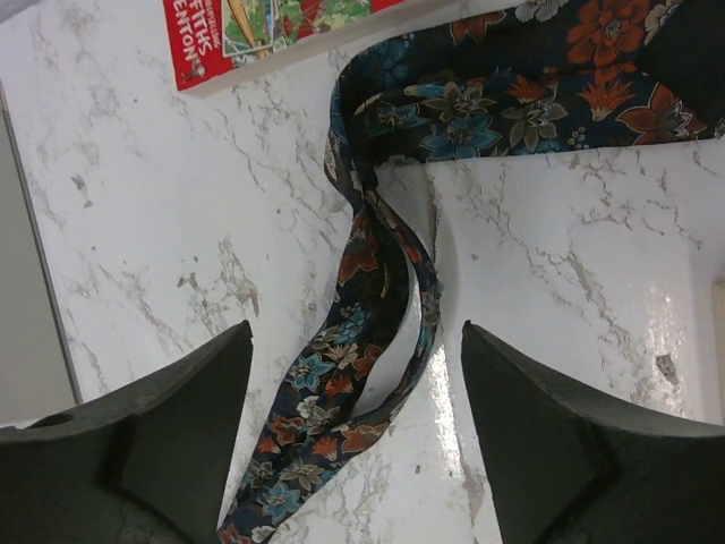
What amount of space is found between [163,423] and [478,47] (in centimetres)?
21.5

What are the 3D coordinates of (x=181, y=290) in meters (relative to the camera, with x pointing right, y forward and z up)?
(-0.141, 0.348, -0.014)

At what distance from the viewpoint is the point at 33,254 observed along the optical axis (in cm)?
41.2

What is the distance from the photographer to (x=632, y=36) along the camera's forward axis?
7.63 inches

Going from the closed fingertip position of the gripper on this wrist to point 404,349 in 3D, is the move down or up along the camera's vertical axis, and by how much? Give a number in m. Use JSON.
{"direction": "down", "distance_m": 0.027}

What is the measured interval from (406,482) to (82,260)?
332 mm

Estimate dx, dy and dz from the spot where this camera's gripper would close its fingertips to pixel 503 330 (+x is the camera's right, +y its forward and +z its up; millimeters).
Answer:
(83, 101, -12)

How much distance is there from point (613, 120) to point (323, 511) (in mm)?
309

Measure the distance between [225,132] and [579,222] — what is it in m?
0.234

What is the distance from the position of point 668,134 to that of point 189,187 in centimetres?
29.8

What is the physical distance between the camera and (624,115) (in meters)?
0.203

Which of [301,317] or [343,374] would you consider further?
[301,317]

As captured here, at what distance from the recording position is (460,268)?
10.04 inches

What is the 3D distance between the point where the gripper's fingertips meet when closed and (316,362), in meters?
0.133

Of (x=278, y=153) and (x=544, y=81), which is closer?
(x=544, y=81)

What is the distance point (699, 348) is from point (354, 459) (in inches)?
8.40

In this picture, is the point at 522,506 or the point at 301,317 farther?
the point at 301,317

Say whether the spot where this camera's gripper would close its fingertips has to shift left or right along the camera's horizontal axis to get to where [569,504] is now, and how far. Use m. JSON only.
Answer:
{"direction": "right", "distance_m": 0.037}

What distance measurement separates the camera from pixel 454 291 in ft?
0.849

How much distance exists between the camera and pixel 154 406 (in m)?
0.082

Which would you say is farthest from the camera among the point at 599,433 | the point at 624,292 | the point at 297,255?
the point at 297,255

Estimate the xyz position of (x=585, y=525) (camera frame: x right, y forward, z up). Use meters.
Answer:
(0.036, 0.071, -0.041)

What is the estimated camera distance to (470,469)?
0.888 feet

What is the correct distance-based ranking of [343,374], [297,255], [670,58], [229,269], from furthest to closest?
[229,269]
[297,255]
[343,374]
[670,58]

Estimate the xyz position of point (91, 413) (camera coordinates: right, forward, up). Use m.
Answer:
(-0.048, 0.078, -0.025)

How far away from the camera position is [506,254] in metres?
0.244

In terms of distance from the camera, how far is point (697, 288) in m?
0.210
